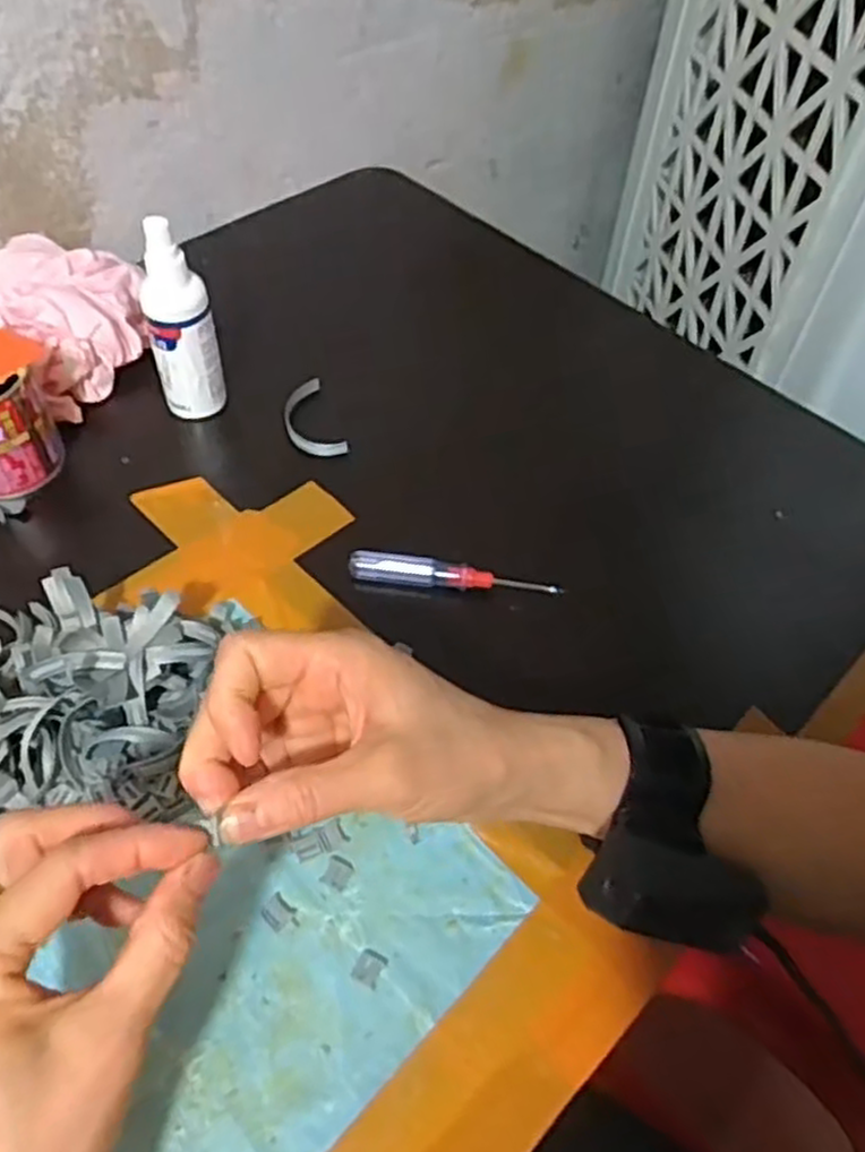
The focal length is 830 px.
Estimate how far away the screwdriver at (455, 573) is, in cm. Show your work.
Edge pixels: (347, 565), (562, 589)
Real size across the view: about 12.4 cm
Size in pixels = sqrt((562 - 347)^2 + (589 - 565)^2) = 216 px
Distance from the camera = focal length * real size / size in pixels = 830 * 12.4 / 216 = 47.6 cm
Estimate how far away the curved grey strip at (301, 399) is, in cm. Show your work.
Edge pixels: (303, 383), (337, 458)
Real size across the view: about 5.5 cm
Size in pixels = sqrt((337 - 303)^2 + (458 - 383)^2) = 82 px
Distance from the camera = focal length * real size / size in pixels = 830 * 5.5 / 82 = 55.7 cm
